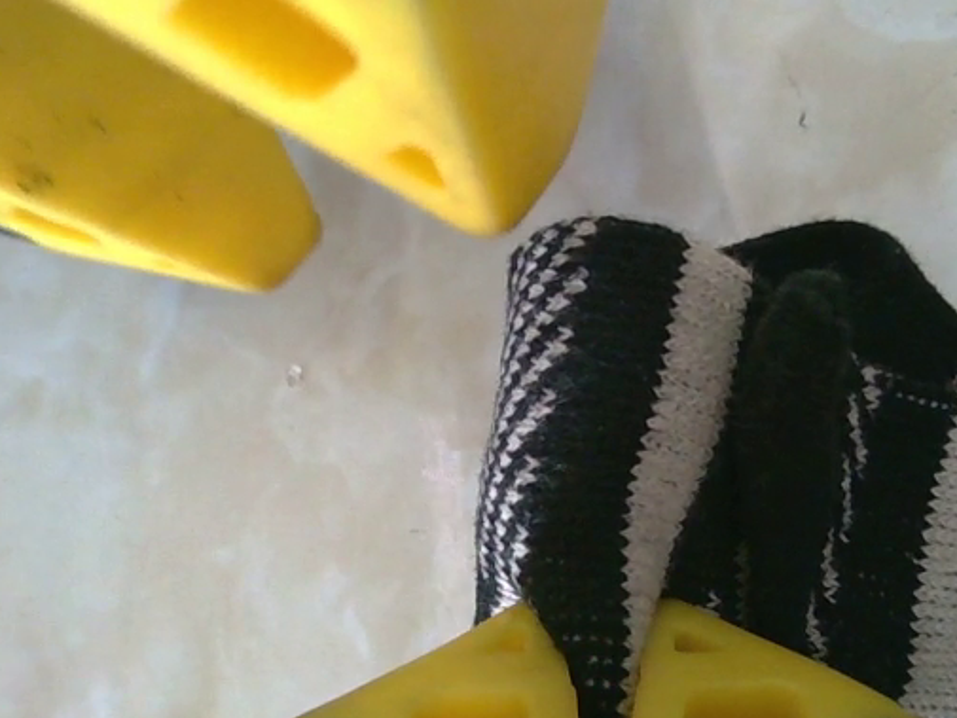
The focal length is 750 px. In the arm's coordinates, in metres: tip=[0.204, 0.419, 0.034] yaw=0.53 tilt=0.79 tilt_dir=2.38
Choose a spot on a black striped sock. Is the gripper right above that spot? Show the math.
Black striped sock: pixel (597, 417)
Where the gripper would land: (625, 639)
Gap right in the image ≈ 0.006 m (measured in the arm's xy plane; from this camera angle, the point appears left of the landing spot)
Gap up in the image ≈ 0.026 m
Image right, in the arm's axes = (cos(yaw), sin(yaw)) = (cos(0.53), sin(0.53)) = (0.863, 0.506)
Image up, in the arm's axes = (-sin(yaw), cos(yaw)) = (-0.506, 0.863)
Move = gap right * image right + gap up * image up = 0.006 * (0.863, 0.506) + 0.026 * (-0.506, 0.863) = (-0.008, 0.025) m
New position = tip + move = (0.204, 0.419) + (-0.008, 0.025) = (0.196, 0.444) m
Distance to move = sqrt((-0.008)^2 + 0.025^2) = 0.026 m
Lined up (within 0.02 m)? 0.026 >= 0.02, so no
